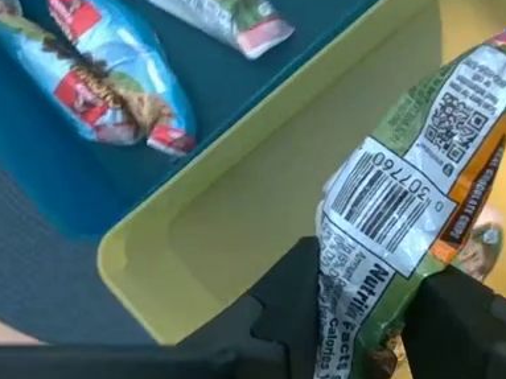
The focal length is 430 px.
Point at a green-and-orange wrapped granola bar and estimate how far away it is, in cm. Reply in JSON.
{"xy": [427, 210], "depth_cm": 8.3}
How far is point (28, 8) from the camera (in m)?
0.258
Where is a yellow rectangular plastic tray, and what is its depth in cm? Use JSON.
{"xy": [286, 157], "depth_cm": 26.9}
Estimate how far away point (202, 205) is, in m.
0.273
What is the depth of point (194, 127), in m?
0.253
